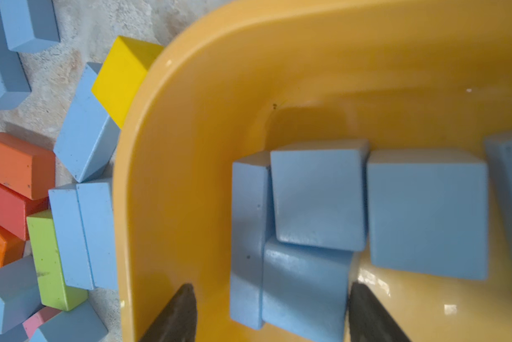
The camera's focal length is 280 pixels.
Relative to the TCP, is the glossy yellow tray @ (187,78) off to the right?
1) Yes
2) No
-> 2
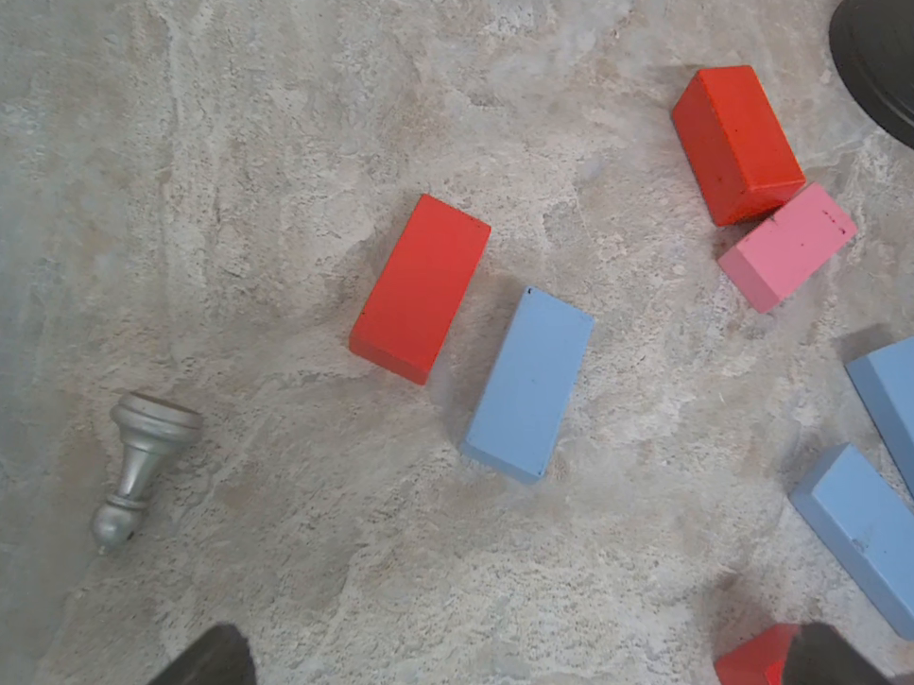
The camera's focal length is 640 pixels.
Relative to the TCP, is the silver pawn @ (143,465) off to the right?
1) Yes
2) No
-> 2
